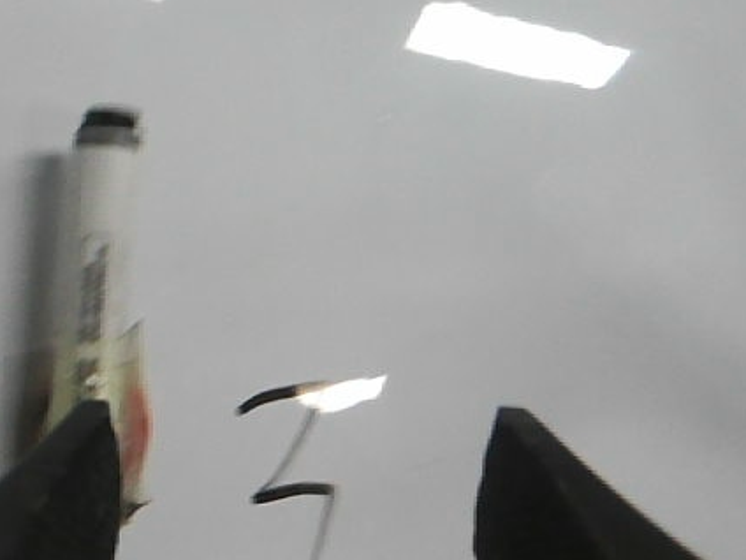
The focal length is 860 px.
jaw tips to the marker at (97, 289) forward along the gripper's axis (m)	0.078
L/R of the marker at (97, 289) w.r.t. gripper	left
